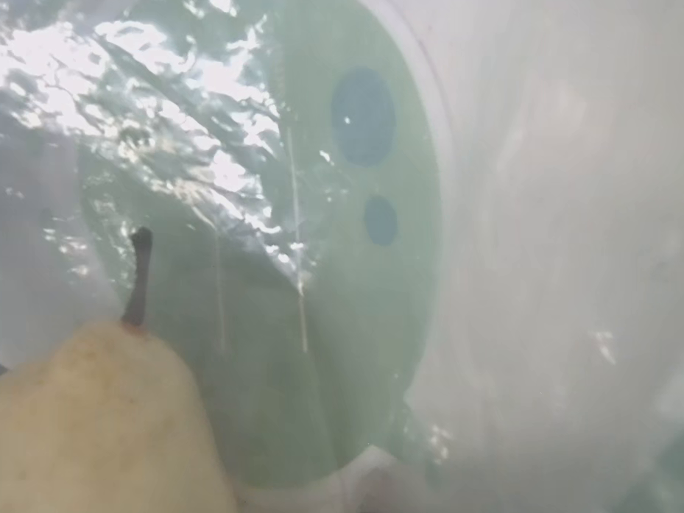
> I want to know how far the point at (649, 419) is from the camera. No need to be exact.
0.08 m
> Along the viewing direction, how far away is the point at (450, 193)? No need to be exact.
0.09 m
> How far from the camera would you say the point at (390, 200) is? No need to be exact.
0.09 m
